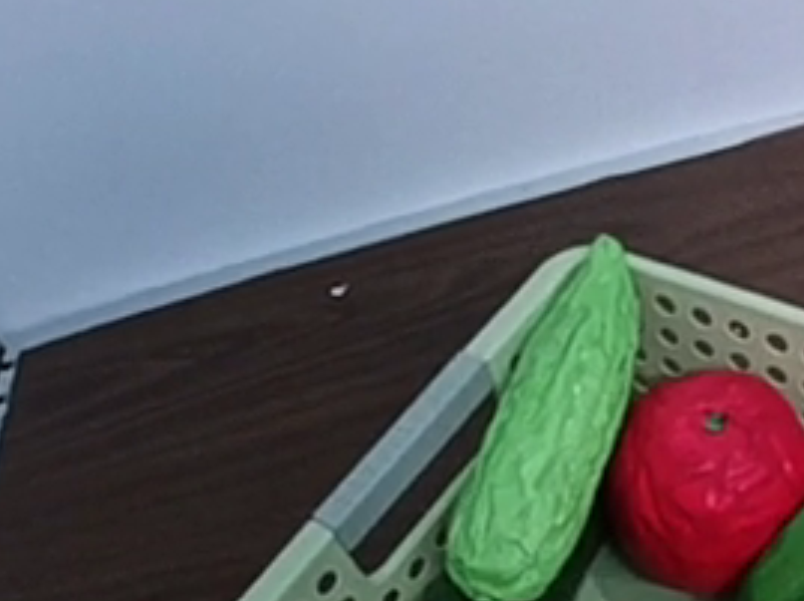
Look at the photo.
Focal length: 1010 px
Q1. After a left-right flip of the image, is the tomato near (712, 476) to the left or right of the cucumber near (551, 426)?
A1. Left.

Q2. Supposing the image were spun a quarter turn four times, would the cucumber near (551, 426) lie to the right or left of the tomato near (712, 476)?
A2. Left.

